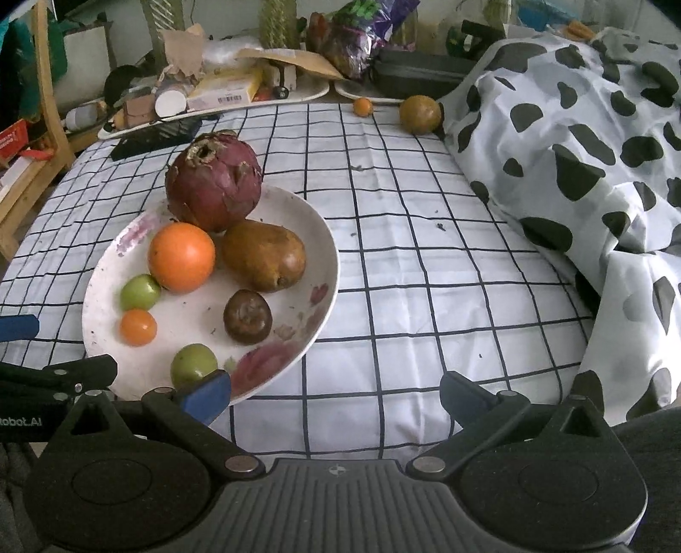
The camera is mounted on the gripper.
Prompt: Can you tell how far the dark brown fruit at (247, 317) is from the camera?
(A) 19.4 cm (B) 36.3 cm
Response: A

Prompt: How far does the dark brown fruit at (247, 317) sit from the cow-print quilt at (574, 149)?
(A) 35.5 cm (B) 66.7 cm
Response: A

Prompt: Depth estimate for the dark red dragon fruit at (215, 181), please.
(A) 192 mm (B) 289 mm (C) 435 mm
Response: A

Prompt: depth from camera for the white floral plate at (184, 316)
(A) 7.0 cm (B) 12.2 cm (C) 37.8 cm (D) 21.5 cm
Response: D

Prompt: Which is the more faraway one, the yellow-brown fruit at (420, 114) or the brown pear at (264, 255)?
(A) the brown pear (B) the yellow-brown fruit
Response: B

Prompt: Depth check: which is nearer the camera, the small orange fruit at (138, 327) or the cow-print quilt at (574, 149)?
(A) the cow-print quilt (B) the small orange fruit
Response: B

